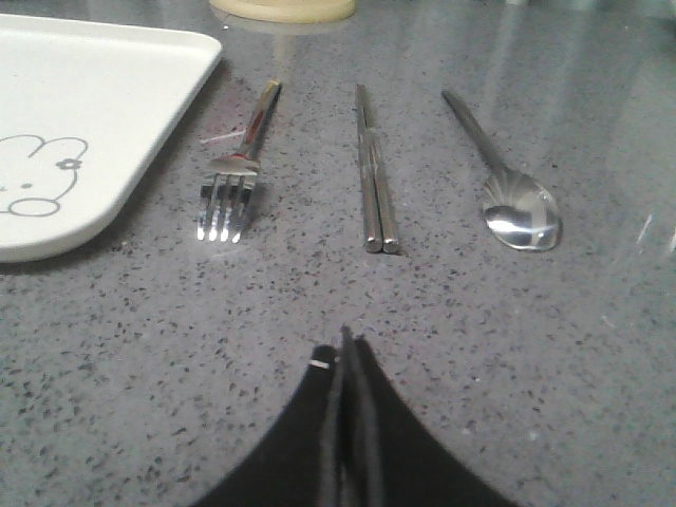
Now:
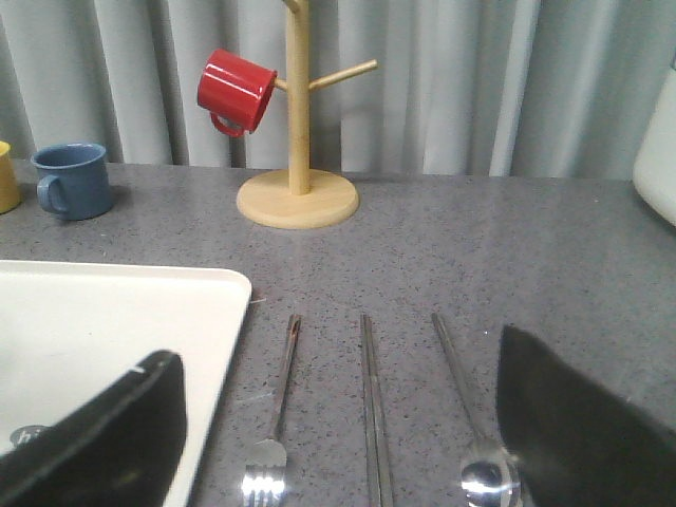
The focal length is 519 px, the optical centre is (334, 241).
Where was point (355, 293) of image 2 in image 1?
[349, 71]
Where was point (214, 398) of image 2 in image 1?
[168, 123]
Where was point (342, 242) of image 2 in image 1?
[335, 35]
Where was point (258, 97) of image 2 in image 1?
out of view
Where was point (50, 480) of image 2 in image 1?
on the gripper
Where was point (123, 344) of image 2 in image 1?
[55, 85]
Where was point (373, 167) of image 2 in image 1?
out of view
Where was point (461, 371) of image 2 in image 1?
[478, 131]
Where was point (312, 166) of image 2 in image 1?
out of view
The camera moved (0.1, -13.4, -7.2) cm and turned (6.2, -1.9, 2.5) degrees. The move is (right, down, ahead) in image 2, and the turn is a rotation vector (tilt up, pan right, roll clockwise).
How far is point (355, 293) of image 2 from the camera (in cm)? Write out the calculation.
Match in image 1: (349, 71)
Lens distortion: small
With the camera's turn undone = (349, 71) rotated by (-6.2, 1.9, -2.5) degrees = (360, 130)
Parallax in y = 130 - 293 = -163 px
Pixels from centre = 130 - 241 = -111 px
Depth = (focal length * move down - pixels from centre * move ahead) / parallax = (519 * (-13.4) - (-111) * (-7.2)) / (-163) = (-6954.6 - 799.2) / (-163) = -7753.8 / (-163) = 47.6 cm
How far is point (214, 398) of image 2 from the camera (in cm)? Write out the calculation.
Match in image 1: (168, 123)
Lens distortion: small
With the camera's turn undone = (168, 123) rotated by (-6.2, 1.9, -2.5) degrees = (186, 188)
Parallax in y = 188 - 398 = -210 px
Pixels from centre = 188 - 241 = -53 px
Depth = (focal length * move down - pixels from centre * move ahead) / parallax = (519 * (-13.4) - (-53) * (-7.2)) / (-210) = (-6954.6 - 381.6) / (-210) = -7336.2 / (-210) = 34.9 cm
